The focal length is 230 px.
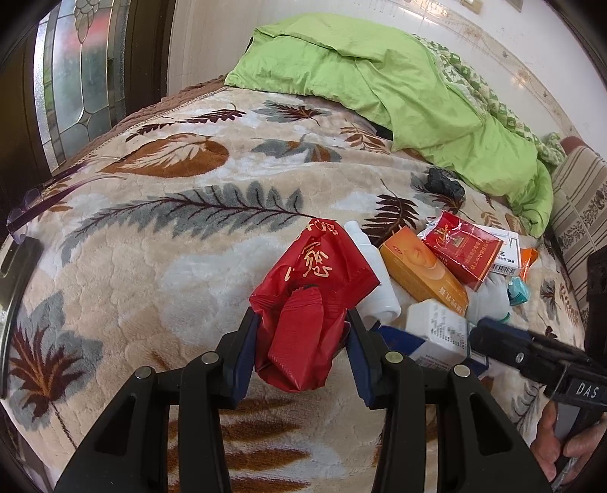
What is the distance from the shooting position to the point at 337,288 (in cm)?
10.5

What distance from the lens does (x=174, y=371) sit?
7.1 centimetres

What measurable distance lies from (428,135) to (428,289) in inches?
17.45

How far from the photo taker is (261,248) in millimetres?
179

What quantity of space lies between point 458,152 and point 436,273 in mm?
508

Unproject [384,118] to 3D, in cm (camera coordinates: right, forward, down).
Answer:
(17.8, 42.2, -29.1)

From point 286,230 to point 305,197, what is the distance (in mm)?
51

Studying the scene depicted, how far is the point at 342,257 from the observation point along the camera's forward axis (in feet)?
0.361

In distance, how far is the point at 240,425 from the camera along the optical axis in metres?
0.096

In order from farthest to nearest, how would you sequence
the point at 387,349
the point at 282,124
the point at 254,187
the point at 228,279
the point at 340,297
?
the point at 282,124
the point at 254,187
the point at 228,279
the point at 340,297
the point at 387,349

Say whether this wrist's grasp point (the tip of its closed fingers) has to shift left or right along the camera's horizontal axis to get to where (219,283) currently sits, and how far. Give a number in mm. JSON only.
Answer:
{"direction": "left", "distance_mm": 55}

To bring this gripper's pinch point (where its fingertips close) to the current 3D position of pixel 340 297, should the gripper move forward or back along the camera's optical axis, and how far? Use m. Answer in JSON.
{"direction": "back", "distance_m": 0.026}

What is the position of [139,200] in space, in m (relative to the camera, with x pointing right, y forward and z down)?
(-0.153, 0.176, -0.049)

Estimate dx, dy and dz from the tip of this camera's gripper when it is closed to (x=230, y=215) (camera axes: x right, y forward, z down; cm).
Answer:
(-6.3, 6.5, -6.7)

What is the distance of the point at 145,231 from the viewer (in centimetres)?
15.8

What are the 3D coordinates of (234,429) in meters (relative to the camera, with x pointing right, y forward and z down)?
(-0.036, 0.093, 0.093)

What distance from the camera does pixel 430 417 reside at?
11.3cm

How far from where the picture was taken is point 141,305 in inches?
4.72

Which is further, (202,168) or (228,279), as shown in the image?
(202,168)

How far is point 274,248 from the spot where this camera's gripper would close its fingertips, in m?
0.067

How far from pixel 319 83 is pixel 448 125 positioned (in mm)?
322

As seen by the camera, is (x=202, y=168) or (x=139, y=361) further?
(x=202, y=168)

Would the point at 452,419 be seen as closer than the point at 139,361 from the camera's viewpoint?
Yes

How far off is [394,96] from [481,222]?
0.324 meters

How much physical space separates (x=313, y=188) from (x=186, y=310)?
0.564ft

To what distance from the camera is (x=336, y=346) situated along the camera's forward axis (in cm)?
9.7

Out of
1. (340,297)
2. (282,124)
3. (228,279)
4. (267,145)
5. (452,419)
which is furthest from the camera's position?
(282,124)
